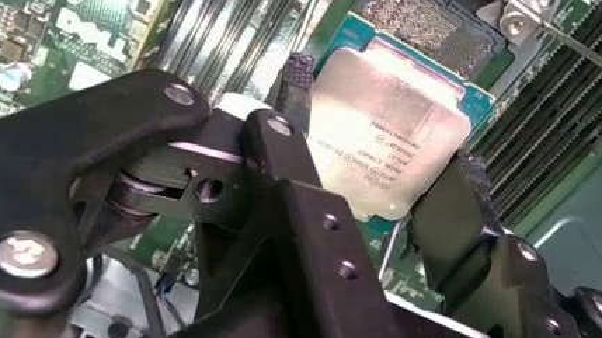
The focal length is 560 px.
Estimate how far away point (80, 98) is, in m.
0.09
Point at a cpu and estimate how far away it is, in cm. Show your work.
Location: (388, 145)
Edge pixels: (312, 87), (443, 167)
Span in pixels = √((443 − 312)² + (167 − 87)²) = 153 px
True span ≈ 4.2 cm
Distance from the camera = focal length × true span / span in pixels = 560 × 4.2 / 153 = 15.4 cm
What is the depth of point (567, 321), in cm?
9.8
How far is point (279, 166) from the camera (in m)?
0.10
